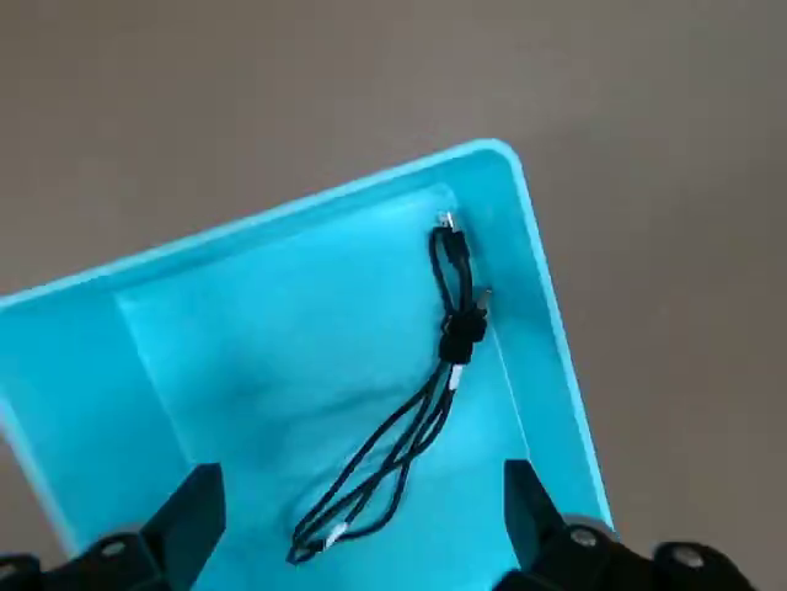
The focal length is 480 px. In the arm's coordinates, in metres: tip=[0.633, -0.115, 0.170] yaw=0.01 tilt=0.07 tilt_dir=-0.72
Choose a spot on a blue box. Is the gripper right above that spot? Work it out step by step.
Blue box: at (250, 345)
Going straight down, the gripper lands at: (369, 339)
Error right in the image ≈ -0.079 m
Error up in the image ≈ -0.001 m
Image right, in the arm's axes = (cos(yaw), sin(yaw)) = (cos(0.01), sin(0.01)) = (1.000, 0.010)
Image up, in the arm's axes = (-sin(yaw), cos(yaw)) = (-0.010, 1.000)
Move = error right × image right + error up × image up = -0.079 × (1.000, 0.010) + (-0.001) × (-0.010, 1.000) = (-0.079, -0.002) m
Target = tip + move = (0.633, -0.115) + (-0.079, -0.002) = (0.554, -0.117) m
Length of the move = √((-0.079)² + (-0.002)²) = 0.079 m
Lined up (within 0.02 m)? 0.079 ≥ 0.02, so no
